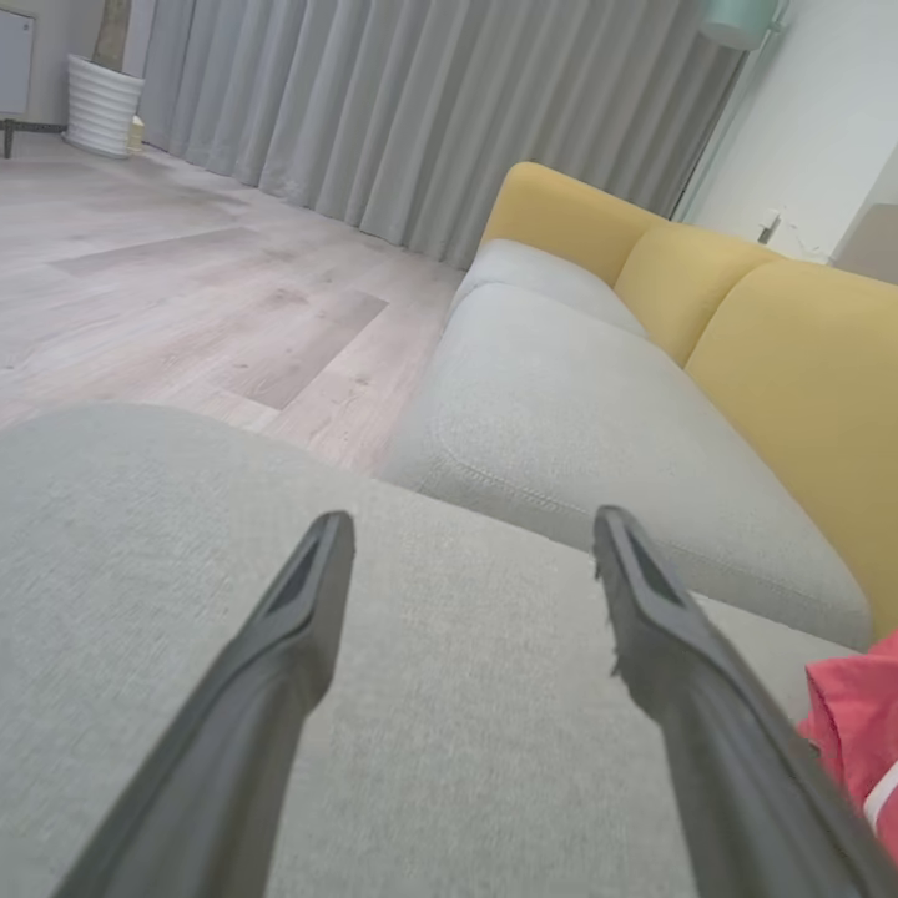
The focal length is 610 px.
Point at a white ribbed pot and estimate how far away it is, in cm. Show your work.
Pixel: (105, 91)
Edges: (68, 101), (134, 115)
Apparent span = √((134 − 68)² + (115 − 101)²) = 67 px
Physical span ≈ 28.1 cm
Depth = focal length × physical span ÷ apparent span = 610 × 28.1 ÷ 67 = 255.8 cm
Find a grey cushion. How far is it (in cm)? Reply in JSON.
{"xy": [560, 425], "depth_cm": 70.5}
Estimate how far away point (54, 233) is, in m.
1.675
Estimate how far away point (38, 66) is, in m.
2.482
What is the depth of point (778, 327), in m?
1.195
